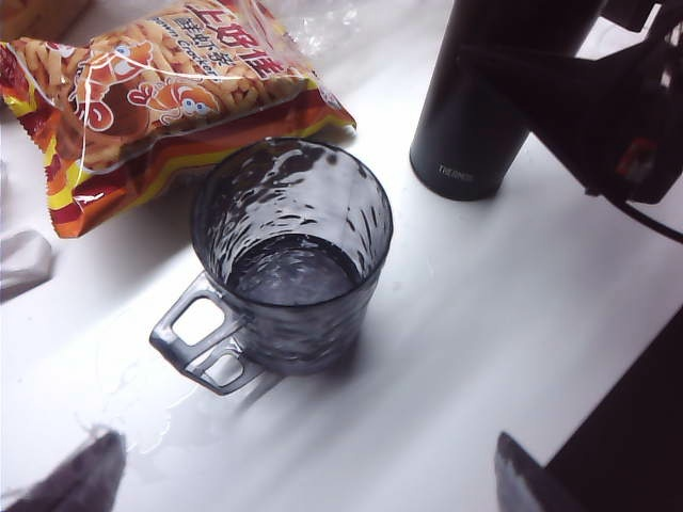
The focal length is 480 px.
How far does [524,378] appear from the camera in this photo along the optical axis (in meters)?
0.261

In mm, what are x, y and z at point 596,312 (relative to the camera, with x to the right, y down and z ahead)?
(143, 32, 284)

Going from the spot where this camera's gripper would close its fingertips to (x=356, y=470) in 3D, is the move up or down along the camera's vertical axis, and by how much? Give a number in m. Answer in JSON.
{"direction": "down", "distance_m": 0.064}

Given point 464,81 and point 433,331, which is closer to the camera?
point 464,81

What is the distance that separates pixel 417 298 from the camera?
0.911ft

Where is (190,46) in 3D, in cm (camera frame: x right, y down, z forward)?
(-8.9, -11.7, 27.0)

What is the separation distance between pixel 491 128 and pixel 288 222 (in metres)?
0.118

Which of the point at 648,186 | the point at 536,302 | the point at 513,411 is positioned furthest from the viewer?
the point at 536,302

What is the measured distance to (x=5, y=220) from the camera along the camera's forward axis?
0.276 meters

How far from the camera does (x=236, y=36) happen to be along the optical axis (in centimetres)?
29.4

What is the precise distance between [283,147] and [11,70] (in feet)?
0.570

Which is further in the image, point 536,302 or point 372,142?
point 372,142

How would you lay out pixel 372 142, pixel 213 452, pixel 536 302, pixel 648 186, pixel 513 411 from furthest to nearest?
pixel 372 142 → pixel 536 302 → pixel 513 411 → pixel 213 452 → pixel 648 186

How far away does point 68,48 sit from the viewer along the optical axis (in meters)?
0.248

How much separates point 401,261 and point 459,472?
116mm

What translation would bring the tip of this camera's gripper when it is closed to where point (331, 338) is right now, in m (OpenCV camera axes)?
(0.001, -0.002, 0.116)

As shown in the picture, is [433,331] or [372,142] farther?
[372,142]

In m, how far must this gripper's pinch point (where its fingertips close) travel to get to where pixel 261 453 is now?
0.151

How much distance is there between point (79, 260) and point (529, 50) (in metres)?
0.252

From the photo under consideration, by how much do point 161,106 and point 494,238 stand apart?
0.203m

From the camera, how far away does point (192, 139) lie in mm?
258

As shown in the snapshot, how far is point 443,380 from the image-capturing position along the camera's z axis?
0.257 m

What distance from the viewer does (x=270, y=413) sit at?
9.47 inches

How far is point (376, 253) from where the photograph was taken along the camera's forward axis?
20.4 cm

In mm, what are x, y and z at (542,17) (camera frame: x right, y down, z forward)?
(79, -99, 200)

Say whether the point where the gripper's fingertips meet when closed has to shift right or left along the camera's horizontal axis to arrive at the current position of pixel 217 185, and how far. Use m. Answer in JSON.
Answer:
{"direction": "left", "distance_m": 0.043}

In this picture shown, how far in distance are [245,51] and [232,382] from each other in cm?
18.9
